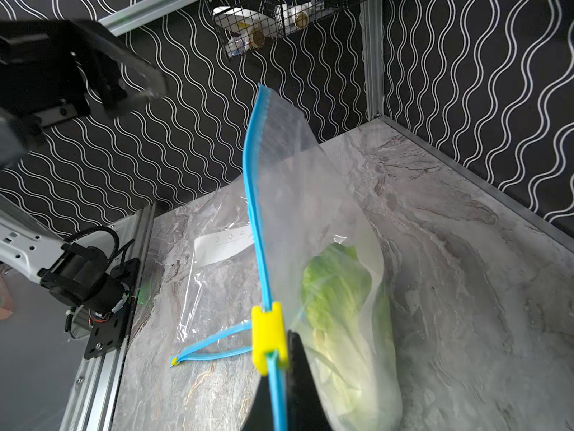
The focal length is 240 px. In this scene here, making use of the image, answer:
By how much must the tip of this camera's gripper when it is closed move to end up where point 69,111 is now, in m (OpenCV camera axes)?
(-0.184, -0.130, 0.106)

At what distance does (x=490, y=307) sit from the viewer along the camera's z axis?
321 millimetres

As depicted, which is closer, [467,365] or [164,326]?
[467,365]

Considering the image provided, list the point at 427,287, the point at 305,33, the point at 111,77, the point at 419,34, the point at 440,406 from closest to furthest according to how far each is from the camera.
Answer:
the point at 111,77, the point at 440,406, the point at 427,287, the point at 419,34, the point at 305,33

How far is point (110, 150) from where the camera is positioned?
621 millimetres

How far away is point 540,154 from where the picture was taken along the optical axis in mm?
367

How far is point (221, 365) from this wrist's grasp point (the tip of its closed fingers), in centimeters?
33.9

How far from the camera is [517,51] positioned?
0.348 m

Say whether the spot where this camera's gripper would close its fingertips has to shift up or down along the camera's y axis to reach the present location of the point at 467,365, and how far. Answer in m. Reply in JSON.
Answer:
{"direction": "down", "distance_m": 0.119}

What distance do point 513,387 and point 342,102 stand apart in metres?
0.671

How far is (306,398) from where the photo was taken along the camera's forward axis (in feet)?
0.210

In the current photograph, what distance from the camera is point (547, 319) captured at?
296mm

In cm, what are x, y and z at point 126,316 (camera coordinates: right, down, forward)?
(-31.9, 18.7, 48.6)

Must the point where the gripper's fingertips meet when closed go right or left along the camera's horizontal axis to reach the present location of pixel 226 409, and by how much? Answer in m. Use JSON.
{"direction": "left", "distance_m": 0.083}

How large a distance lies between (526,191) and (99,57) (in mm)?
608

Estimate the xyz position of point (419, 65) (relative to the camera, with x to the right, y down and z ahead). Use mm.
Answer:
(296, -311, 529)

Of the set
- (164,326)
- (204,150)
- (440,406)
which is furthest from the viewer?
(204,150)

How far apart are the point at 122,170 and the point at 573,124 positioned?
35.42 inches

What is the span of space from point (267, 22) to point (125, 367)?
0.626 m

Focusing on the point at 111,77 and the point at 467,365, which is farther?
the point at 467,365

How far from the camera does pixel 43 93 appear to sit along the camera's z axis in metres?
0.183

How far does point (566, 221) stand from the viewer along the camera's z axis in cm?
36.5

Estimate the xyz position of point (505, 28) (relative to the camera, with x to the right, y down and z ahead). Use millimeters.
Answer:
(327, -259, 352)

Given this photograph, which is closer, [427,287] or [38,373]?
[427,287]

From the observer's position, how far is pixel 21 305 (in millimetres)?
602

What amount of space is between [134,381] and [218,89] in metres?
0.592

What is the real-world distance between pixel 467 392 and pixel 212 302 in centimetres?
38.8
